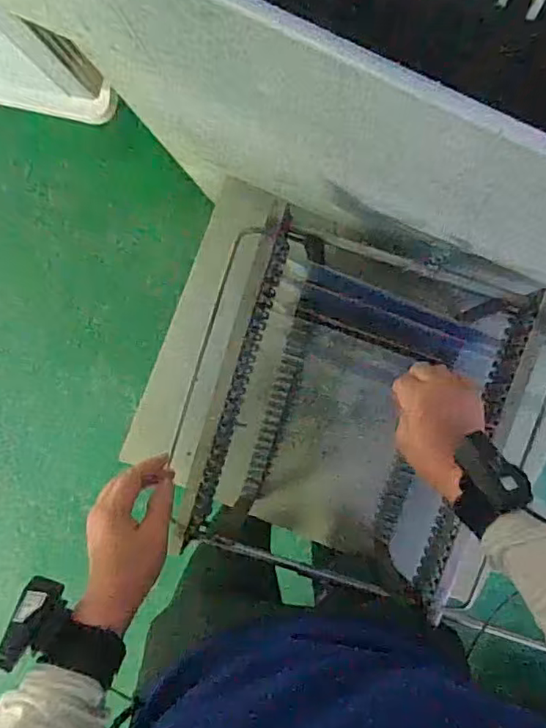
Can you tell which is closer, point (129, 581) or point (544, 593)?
point (544, 593)

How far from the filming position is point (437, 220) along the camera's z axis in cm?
63.9

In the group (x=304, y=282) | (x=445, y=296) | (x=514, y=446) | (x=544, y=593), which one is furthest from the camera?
(x=304, y=282)

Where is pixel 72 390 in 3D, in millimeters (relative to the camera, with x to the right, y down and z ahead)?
(-485, 72, 1443)

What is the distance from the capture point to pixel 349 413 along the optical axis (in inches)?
32.87

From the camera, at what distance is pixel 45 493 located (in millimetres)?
1458

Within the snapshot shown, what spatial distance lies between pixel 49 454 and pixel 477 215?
121.4 cm

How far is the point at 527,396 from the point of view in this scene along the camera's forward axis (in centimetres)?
60.4

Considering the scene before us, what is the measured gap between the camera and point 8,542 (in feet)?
4.832

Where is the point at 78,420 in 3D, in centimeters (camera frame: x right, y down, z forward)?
(-47.5, 14.6, 144.8)

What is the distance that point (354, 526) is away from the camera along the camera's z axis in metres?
0.820

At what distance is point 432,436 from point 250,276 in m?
0.259

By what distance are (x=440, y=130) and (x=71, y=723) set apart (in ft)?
2.000

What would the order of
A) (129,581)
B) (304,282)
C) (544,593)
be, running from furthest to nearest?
1. (304,282)
2. (129,581)
3. (544,593)

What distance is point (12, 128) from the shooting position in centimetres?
139.4

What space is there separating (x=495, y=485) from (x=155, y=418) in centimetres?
55.2

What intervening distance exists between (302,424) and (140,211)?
0.771m

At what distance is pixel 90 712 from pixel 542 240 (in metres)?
0.583

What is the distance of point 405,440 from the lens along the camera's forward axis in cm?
54.6

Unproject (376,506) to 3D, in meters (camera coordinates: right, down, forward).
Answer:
(0.155, 0.212, 0.817)

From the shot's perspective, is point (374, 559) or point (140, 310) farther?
point (140, 310)

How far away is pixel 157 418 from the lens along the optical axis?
868 mm
